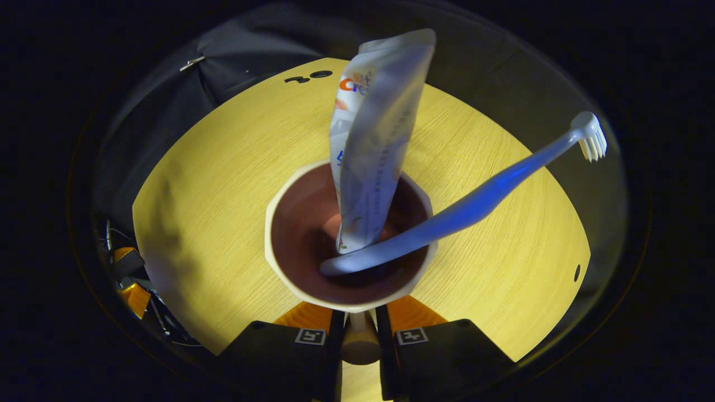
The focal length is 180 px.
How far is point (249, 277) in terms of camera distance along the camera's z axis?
0.17m

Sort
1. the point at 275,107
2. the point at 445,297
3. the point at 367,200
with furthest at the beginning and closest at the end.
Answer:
1. the point at 275,107
2. the point at 445,297
3. the point at 367,200

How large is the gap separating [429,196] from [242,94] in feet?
1.73

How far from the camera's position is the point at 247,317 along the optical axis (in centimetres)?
14.7

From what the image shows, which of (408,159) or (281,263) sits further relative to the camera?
(408,159)

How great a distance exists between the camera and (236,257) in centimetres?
17.5

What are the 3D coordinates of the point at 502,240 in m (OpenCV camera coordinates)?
(0.193, 0.052, 0.178)

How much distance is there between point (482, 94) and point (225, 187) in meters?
0.47

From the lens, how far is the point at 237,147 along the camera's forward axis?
235 mm

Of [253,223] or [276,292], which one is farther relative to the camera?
[253,223]

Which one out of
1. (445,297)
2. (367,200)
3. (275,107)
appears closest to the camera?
(367,200)

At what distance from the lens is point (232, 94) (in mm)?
311

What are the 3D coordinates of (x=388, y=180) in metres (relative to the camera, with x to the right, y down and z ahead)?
(0.011, -0.010, 0.062)

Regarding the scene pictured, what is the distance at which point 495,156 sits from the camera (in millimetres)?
224

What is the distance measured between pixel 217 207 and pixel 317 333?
23.5cm

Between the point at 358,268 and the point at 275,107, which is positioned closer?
the point at 358,268

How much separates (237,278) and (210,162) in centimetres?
22.9

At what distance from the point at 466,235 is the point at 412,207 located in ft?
0.47

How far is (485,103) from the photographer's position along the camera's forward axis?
22.0cm

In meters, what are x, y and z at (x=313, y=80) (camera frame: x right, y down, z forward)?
(-0.103, -0.329, 0.305)

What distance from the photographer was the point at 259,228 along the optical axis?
0.620ft

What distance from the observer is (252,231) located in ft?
0.61

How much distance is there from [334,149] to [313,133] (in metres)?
0.19
